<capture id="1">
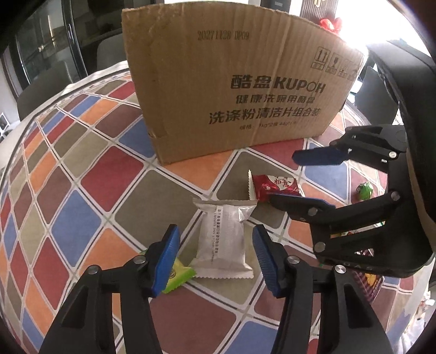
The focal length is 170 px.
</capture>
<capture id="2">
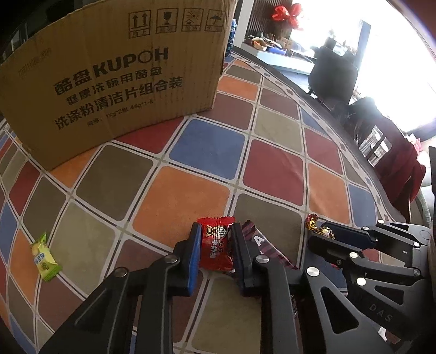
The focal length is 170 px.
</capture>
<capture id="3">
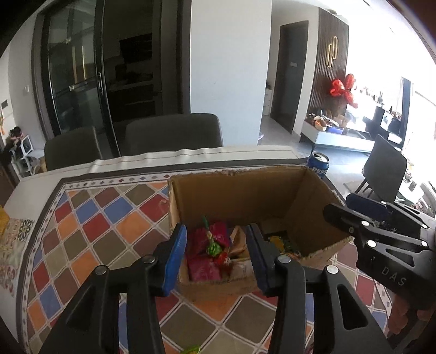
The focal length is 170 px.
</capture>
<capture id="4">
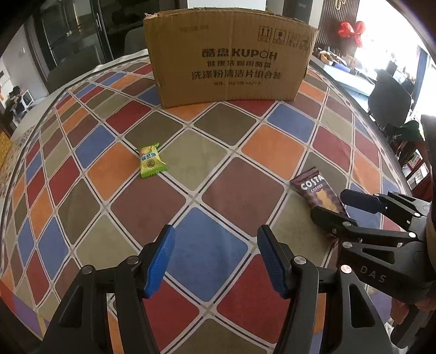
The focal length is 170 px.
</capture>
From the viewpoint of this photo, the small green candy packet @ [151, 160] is 0.175 m away.
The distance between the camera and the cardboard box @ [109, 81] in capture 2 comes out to 0.100 m.
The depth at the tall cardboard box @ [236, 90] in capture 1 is 0.112 m.
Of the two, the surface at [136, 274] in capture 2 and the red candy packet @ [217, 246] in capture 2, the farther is the red candy packet @ [217, 246] in capture 2.
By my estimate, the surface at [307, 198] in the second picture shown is 0.160 m from the camera.
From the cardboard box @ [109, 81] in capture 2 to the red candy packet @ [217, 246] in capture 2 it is 0.158 m.
